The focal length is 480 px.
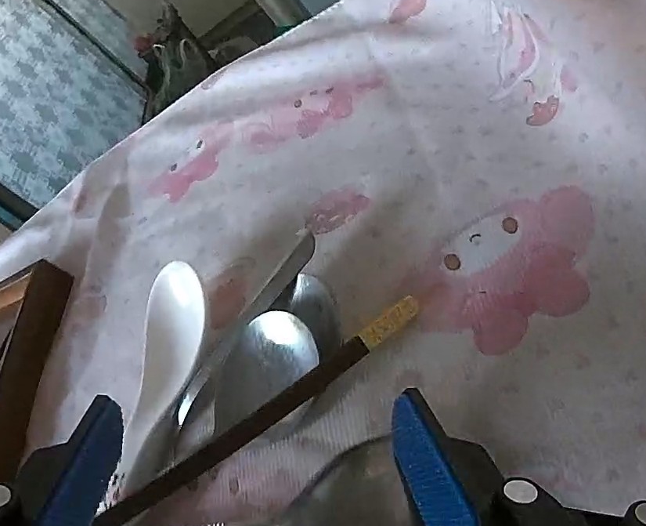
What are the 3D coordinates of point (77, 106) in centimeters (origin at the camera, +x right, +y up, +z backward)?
(-71.7, 47.6, -124.5)

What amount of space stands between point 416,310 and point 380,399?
0.102 ft

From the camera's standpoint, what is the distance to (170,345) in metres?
0.191

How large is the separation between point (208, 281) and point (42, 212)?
0.941 feet

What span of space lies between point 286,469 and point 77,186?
32.7cm

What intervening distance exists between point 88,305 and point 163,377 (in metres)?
0.110

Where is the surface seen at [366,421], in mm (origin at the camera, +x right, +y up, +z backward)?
(14, -48, -143)

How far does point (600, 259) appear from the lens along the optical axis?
12.7 cm

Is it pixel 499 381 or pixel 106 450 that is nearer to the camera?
pixel 106 450

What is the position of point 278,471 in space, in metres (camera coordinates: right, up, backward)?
(-0.013, -0.069, -0.148)

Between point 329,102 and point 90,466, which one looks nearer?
point 90,466

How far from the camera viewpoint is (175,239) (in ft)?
0.817

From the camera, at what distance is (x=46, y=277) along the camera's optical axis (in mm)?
277

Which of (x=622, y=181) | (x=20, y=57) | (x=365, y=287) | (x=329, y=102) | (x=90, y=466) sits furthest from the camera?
(x=20, y=57)

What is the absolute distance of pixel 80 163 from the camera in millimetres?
1151

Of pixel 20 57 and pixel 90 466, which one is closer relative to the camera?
pixel 90 466

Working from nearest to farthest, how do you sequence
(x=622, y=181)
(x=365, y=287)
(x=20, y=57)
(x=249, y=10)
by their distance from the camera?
(x=622, y=181)
(x=365, y=287)
(x=20, y=57)
(x=249, y=10)

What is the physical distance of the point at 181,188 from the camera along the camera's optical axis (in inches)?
10.73

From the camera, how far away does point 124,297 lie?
0.812 ft

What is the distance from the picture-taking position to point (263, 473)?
0.150 metres

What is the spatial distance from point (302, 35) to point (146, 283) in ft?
0.606

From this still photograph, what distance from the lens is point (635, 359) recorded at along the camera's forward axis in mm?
108

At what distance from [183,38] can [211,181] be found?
1640 mm
